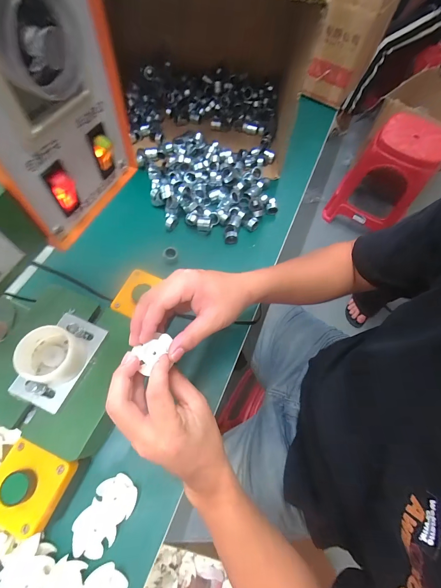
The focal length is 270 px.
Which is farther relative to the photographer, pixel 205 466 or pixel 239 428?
pixel 239 428

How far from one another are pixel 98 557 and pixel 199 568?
481 millimetres

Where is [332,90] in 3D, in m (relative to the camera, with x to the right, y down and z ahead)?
(0.273, -0.496, 0.650)

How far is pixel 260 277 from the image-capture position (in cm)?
31.8

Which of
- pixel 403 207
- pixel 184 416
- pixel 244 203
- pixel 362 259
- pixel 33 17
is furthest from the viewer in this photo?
pixel 403 207

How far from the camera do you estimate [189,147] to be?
525 millimetres

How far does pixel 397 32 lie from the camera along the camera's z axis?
144.8 centimetres

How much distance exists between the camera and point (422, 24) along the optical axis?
146.5 centimetres

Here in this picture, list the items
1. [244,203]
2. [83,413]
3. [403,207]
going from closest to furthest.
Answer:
[83,413]
[244,203]
[403,207]

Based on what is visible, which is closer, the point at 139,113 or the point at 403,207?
the point at 139,113

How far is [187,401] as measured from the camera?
0.868 feet

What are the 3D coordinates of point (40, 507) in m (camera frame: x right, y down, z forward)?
(-0.175, 0.207, 0.259)

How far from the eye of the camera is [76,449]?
0.279 meters

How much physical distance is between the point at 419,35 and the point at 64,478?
7.870 feet

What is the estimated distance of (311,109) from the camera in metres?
0.666

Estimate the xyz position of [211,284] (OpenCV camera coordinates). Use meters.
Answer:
(-0.009, -0.010, 0.274)

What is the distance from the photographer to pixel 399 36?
4.833ft

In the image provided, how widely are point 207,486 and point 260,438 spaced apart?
258 mm

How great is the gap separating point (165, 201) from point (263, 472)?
1.657 ft

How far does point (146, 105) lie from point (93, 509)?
2.344 ft

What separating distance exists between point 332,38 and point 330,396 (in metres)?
0.744

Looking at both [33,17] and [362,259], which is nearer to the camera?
[33,17]

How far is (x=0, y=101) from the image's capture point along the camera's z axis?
10.1 cm
